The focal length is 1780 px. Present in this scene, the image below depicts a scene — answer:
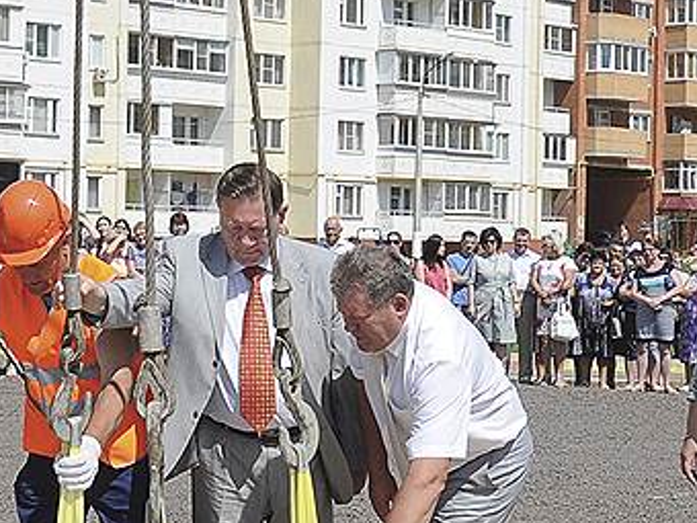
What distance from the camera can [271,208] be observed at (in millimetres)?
6026

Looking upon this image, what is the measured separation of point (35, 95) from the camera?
50.1m

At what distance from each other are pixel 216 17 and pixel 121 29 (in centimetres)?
348

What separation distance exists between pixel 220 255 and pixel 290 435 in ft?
2.37

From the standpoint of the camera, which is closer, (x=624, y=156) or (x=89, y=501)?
(x=89, y=501)

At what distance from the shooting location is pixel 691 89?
71.7m

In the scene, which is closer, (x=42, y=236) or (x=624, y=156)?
(x=42, y=236)

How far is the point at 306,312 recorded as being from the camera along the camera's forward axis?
638cm

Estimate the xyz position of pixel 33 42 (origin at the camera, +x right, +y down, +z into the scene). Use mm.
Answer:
(-8945, -6229, 50476)

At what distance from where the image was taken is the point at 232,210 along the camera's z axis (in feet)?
20.1

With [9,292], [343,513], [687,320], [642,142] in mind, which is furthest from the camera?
[642,142]

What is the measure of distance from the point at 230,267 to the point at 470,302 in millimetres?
16352

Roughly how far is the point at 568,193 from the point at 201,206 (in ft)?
55.7

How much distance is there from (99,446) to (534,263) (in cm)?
1873

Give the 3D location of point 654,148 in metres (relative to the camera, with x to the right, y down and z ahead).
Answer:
(11.96, -4.38, 70.67)

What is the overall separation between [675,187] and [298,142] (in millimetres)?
20677

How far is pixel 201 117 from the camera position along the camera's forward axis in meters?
55.5

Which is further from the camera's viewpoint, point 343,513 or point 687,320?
point 687,320

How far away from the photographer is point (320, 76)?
186 ft

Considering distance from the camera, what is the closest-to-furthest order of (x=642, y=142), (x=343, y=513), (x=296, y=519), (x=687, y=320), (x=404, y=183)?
(x=296, y=519), (x=343, y=513), (x=687, y=320), (x=404, y=183), (x=642, y=142)

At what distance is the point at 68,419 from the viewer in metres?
6.07

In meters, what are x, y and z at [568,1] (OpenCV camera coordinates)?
(7.94, -9.40, 65.49)

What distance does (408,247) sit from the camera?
1854 inches
